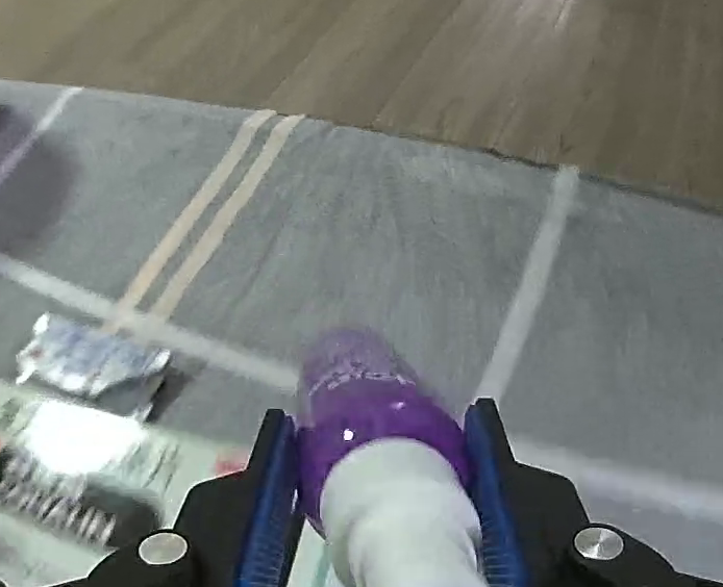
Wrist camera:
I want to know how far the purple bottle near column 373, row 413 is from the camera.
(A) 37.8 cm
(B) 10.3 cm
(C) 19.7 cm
B
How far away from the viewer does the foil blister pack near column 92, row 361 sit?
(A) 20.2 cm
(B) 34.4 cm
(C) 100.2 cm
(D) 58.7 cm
A
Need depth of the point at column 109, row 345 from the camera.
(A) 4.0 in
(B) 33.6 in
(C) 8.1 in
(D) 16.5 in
C
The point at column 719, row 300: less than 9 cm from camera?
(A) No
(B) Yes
A
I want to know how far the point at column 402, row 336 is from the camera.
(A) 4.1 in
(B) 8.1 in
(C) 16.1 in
B
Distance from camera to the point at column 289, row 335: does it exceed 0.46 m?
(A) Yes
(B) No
B
